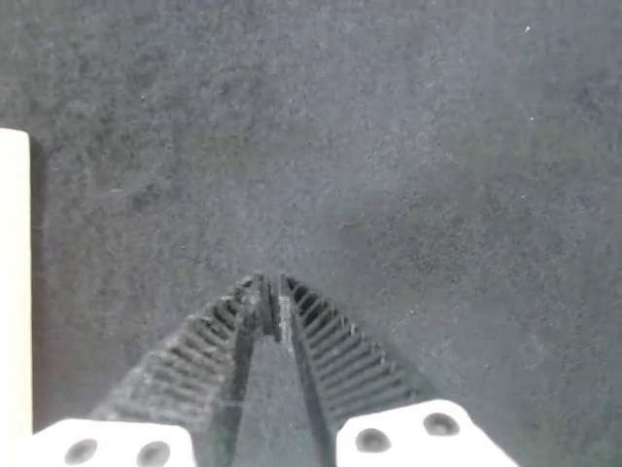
In camera coordinates, point 182,150 has a depth of sixteen centimetres.
In camera coordinates, point 204,160 has a depth of sixteen centimetres.
In camera coordinates, point 335,360 has a depth of nine centimetres.
In camera coordinates, point 525,399 has a depth of eighteen centimetres.
In camera coordinates, point 461,282 has a depth of seventeen centimetres.
